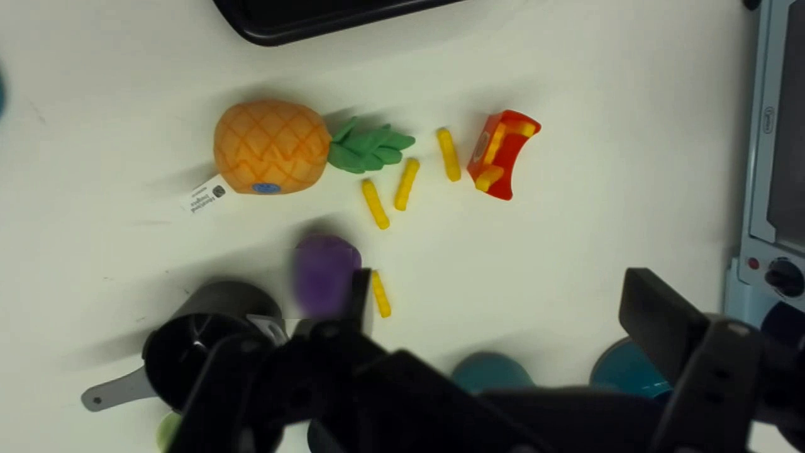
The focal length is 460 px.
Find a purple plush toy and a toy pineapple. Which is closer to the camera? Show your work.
Purple plush toy: pixel (328, 257), depth ≈ 43.3 cm
Toy pineapple: pixel (278, 146), depth ≈ 37.6 cm
Compare the depths: 37.6 < 43.3
Answer: toy pineapple
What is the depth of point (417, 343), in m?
0.537
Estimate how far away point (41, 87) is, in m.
0.412
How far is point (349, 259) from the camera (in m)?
0.451
